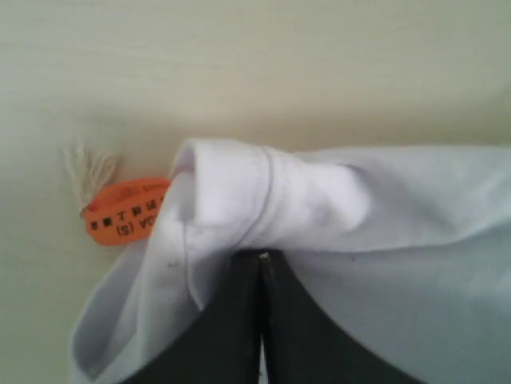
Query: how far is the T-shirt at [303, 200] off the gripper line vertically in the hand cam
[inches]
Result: Up: 1.1 inches.
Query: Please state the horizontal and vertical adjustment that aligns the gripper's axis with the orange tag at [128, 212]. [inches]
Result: Left: 1.5 inches, up: 0.9 inches.
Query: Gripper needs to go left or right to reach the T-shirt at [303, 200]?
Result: Right.
